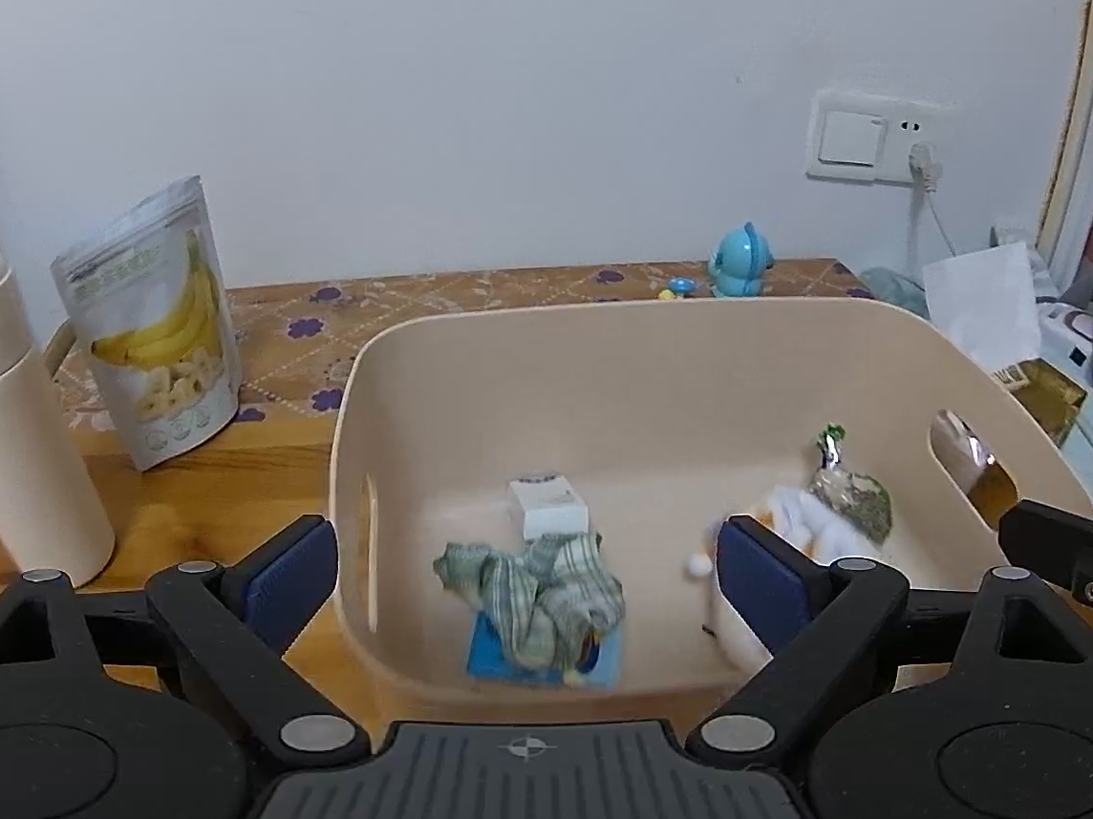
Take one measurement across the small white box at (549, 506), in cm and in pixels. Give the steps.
Real size ≈ 3.2 cm
Edges: (517, 511), (583, 502)
Apparent size = √((583 - 517)² + (511 - 502)²) = 67 px
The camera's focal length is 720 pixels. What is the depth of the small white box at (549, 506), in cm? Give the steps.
Depth = focal length · real size / apparent size = 720 · 3.2 / 67 = 34.4 cm
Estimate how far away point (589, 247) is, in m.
0.64
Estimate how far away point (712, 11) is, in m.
0.54
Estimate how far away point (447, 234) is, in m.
0.61
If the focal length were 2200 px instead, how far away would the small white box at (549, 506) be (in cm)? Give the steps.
Depth = focal length · real size / apparent size = 2200 · 3.2 / 67 = 105.1 cm
